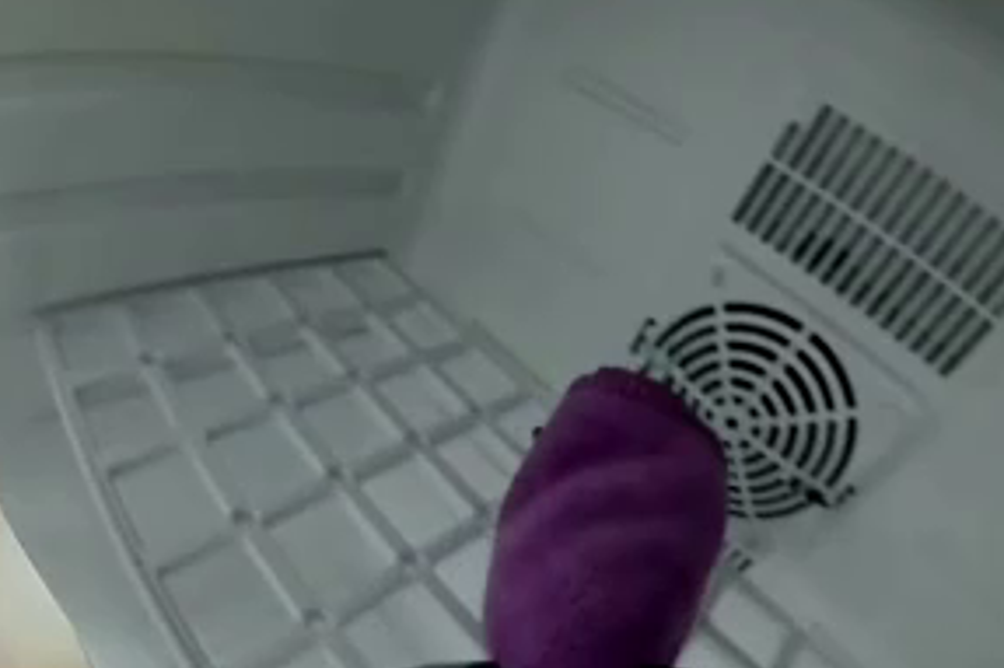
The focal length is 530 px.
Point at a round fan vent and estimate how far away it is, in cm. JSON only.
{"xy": [767, 393], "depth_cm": 16.7}
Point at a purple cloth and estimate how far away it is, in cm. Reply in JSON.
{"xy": [603, 536], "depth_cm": 10.6}
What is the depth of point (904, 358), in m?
0.152
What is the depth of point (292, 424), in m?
0.158
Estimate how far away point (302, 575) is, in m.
0.127
